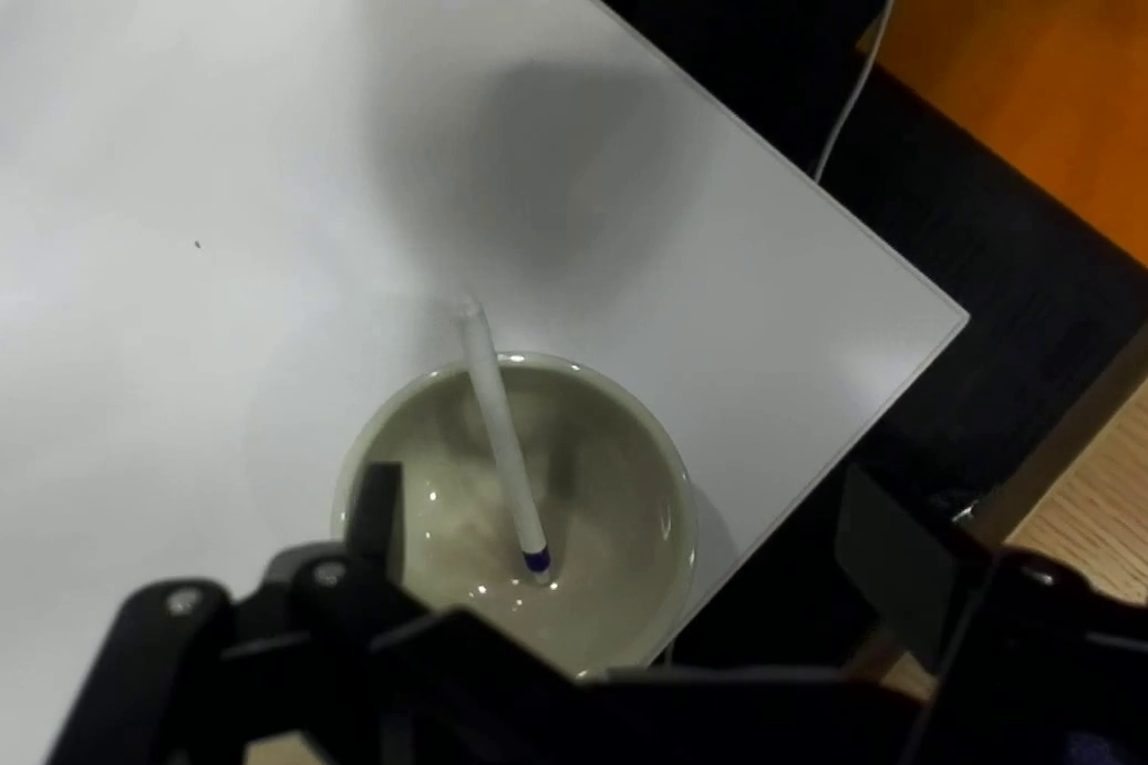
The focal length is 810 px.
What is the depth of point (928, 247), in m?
1.046
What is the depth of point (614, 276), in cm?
34.5
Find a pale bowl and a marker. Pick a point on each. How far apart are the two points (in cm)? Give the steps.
Pale bowl: at (616, 499), depth ≈ 33.1 cm
Marker: at (505, 443), depth ≈ 30.4 cm
Difference across the image ≈ 5.2 cm
Depth difference = 33.1 − 30.4 = 2.7 cm
Total distance = √(difference across the image² + depth difference²) = √(5.2² + 2.7²) = 5.9 cm
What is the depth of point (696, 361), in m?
0.345
